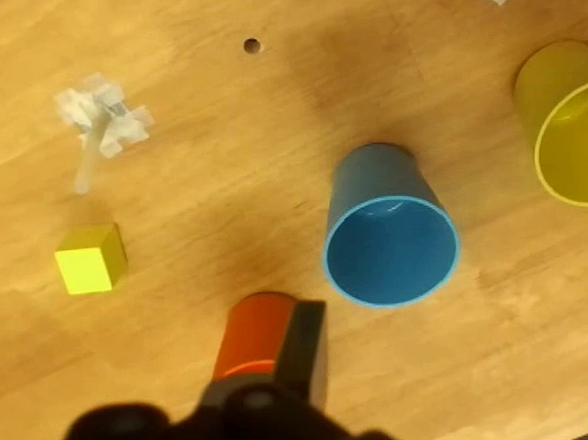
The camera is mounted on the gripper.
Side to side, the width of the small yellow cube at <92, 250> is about 0.041 m.
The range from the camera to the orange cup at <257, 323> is 0.493 m.
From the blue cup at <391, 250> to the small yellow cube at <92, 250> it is 0.186 m.
